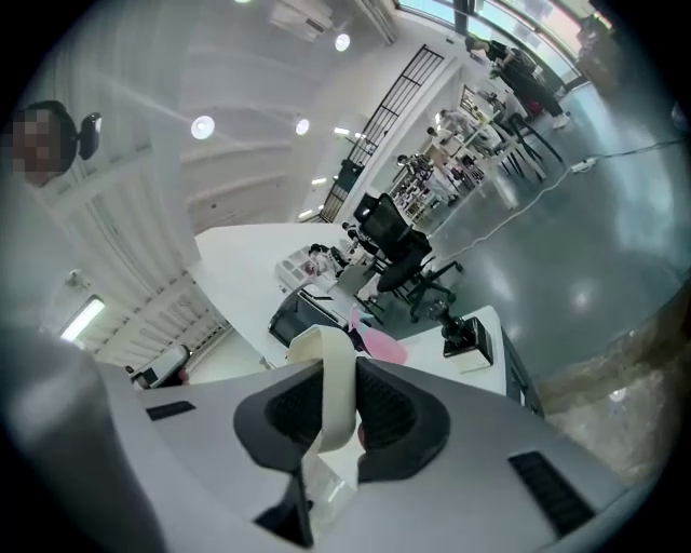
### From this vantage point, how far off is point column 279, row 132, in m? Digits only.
4.399

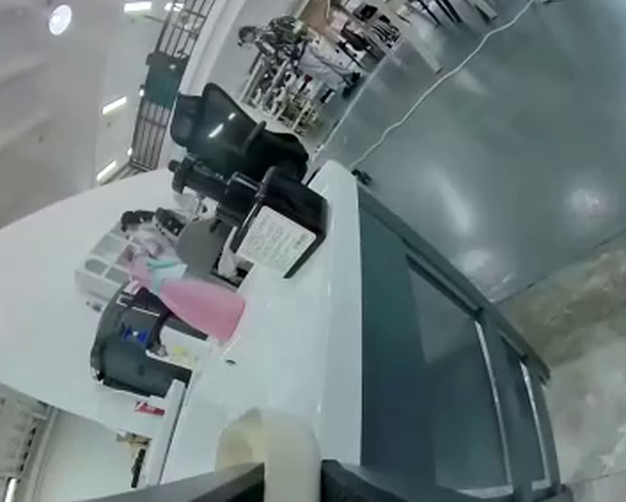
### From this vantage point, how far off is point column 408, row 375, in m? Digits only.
0.174

